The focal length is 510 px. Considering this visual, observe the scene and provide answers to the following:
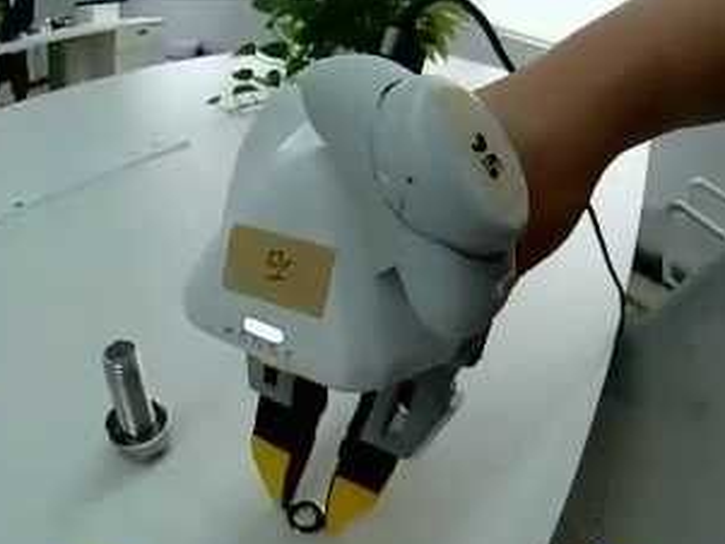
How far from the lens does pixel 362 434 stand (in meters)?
0.188

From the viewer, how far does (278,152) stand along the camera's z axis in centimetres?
10.6

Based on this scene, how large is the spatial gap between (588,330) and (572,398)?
95 millimetres

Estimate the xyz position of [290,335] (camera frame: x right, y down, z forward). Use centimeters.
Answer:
(-1.5, 1.3, 10.6)

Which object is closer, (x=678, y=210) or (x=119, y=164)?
(x=119, y=164)

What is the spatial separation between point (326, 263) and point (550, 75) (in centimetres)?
12.3

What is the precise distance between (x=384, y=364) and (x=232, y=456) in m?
0.176

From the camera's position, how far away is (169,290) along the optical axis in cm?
36.7

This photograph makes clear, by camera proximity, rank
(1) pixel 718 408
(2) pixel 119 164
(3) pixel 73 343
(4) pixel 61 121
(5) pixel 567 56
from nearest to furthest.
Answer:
(5) pixel 567 56, (1) pixel 718 408, (3) pixel 73 343, (2) pixel 119 164, (4) pixel 61 121

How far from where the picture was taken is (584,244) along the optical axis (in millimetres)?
556

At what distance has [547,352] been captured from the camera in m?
0.365

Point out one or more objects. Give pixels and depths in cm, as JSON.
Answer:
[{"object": "threaded steel bolt", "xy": [128, 398], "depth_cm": 21.9}]

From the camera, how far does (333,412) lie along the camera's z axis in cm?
28.5

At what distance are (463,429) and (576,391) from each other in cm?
10.2

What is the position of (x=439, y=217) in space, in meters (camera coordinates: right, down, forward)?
(0.013, -0.010, 0.088)

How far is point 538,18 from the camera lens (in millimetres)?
2413

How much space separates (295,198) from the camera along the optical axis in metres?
0.103

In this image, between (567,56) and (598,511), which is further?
(598,511)
